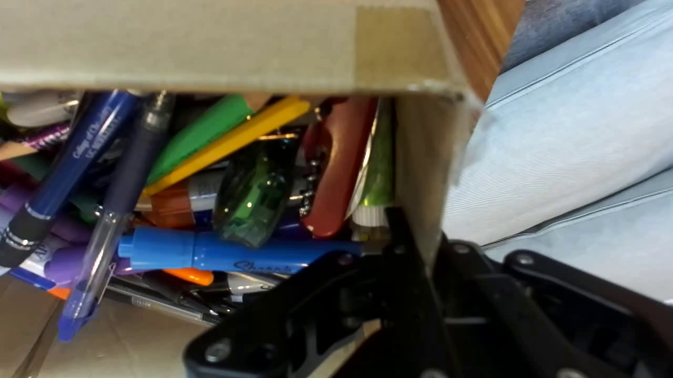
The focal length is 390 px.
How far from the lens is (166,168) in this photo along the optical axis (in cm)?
14.5

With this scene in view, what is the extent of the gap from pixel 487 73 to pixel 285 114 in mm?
111

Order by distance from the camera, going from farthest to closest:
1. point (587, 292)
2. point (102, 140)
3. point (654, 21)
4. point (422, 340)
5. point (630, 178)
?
point (630, 178), point (654, 21), point (102, 140), point (587, 292), point (422, 340)

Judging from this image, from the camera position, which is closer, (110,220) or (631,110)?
(110,220)

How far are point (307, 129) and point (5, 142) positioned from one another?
0.380ft

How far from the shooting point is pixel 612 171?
0.608 m

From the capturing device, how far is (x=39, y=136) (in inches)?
5.68

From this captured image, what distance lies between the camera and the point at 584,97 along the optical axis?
541 mm

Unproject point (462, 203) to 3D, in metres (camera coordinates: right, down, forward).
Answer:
(0.208, 0.020, 0.650)

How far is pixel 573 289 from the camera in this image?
10.5 centimetres

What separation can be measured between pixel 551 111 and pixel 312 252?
0.526 metres

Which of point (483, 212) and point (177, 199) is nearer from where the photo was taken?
point (177, 199)

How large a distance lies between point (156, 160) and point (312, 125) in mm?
60

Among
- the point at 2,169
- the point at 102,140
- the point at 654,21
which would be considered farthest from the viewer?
the point at 654,21

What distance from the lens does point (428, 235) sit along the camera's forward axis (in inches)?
4.71

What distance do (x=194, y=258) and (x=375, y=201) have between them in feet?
0.258

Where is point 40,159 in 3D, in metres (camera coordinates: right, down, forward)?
(-0.119, -0.013, 0.153)

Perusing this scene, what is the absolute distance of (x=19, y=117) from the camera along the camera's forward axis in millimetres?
139

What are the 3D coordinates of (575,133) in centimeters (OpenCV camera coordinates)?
(34.3, -8.4, 56.0)

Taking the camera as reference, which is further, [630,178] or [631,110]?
[630,178]

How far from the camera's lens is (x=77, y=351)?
0.709 ft

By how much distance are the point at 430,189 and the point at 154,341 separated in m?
0.195

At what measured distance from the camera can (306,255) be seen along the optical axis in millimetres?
165
